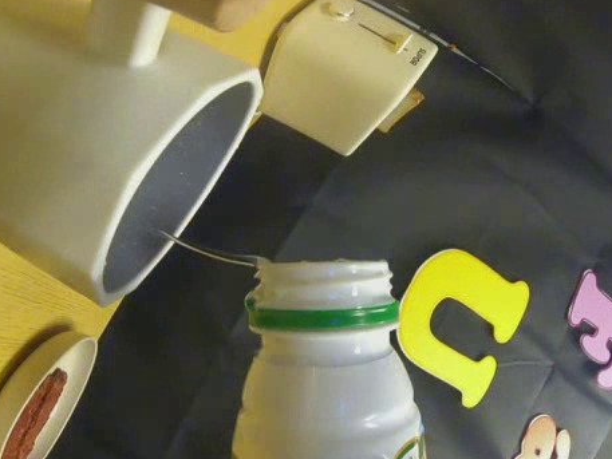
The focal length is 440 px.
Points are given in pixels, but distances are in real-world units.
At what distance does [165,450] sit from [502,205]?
0.889 meters

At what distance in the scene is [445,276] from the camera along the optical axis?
837 mm

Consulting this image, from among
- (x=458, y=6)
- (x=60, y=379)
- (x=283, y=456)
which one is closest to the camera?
(x=283, y=456)

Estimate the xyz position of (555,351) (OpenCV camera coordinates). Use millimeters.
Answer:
(581, 301, 866)

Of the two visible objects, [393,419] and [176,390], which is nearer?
[393,419]

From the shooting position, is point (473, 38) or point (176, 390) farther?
point (473, 38)

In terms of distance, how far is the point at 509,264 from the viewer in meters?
0.884

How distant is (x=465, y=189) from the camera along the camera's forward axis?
898mm

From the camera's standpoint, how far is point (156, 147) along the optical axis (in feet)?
0.304

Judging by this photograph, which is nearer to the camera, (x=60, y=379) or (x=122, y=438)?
(x=60, y=379)

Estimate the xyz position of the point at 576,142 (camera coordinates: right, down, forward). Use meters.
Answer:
(0.656, -0.287, 0.936)

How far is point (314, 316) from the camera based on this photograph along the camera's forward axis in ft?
0.315

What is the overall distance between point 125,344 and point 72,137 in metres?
0.671

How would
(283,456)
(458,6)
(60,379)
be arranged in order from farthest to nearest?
(458,6) > (60,379) > (283,456)

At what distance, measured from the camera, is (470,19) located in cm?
80.4

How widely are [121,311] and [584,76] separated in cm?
106.8

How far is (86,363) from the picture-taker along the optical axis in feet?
1.253

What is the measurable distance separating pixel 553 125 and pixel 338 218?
2.028 ft

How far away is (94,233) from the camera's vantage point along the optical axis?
9.4 centimetres

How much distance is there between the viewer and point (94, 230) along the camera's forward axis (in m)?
0.094

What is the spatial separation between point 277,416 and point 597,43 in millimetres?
980

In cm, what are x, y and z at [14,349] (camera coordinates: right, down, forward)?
(-24.3, 9.7, 29.1)
